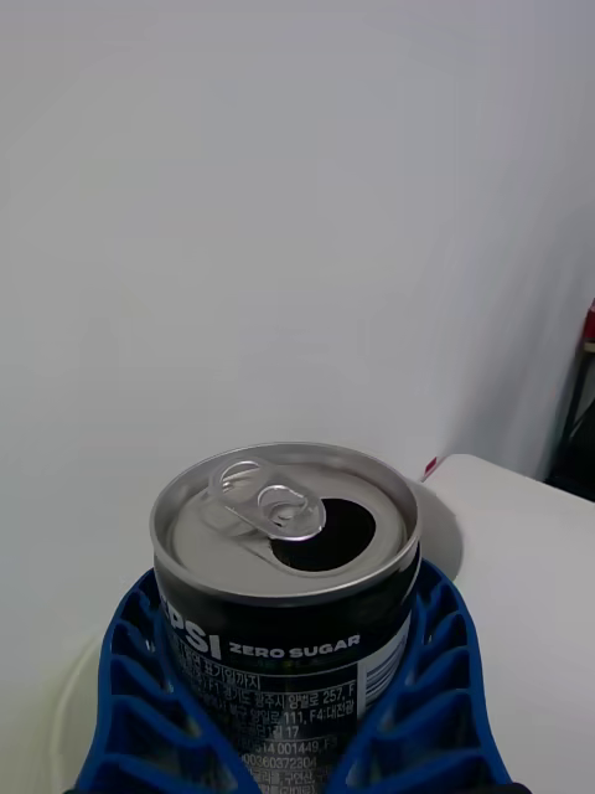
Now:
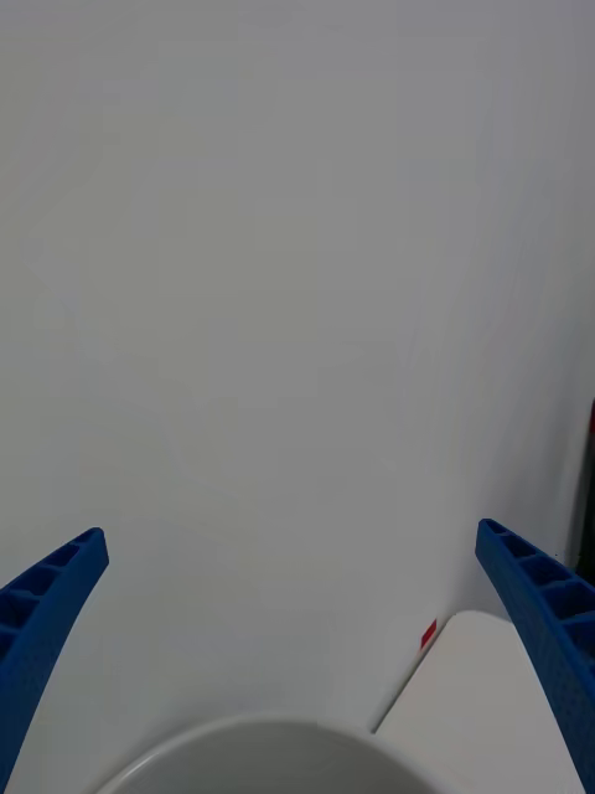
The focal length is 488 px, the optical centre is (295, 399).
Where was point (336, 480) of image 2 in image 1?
[382, 359]
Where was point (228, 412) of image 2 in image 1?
[337, 324]
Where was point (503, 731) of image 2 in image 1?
[469, 509]
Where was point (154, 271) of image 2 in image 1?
[315, 264]
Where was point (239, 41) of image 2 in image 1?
[353, 147]
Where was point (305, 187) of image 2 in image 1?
[377, 206]
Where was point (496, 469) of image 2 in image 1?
[483, 357]
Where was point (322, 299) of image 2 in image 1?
[382, 262]
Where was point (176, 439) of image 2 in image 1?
[317, 337]
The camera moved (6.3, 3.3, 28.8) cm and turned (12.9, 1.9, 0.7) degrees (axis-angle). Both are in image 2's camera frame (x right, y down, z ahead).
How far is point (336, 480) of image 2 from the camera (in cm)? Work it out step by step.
Same point in image 1: (382, 359)
Lens distortion: small
With the camera's turn undone = (382, 359) rotated by (-12.9, -1.9, -0.7) degrees = (366, 468)
Disparity in x = 366 - 336 = 30 px
Pixels from centre = 366 - 295 = 71 px
Depth = (focal length · move right - pixels from centre · move ahead) / disparity = (488 · 6.3 - 71 · 28.8) / 30 = (3074.4 - 2044.8) / 30 = 1029.6 / 30 = 34.3 cm
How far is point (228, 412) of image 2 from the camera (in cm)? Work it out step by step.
Same point in image 1: (337, 324)
Lens distortion: small
With the camera's turn undone = (337, 324) rotated by (-12.9, -1.9, -0.7) degrees = (320, 434)
Disparity in x = 320 - 228 = 92 px
Pixels from centre = 320 - 295 = 25 px
Depth = (focal length · move right - pixels from centre · move ahead) / disparity = (488 · 6.3 - 25 · 28.8) / 92 = (3074.4 - 720) / 92 = 2354.4 / 92 = 25.6 cm
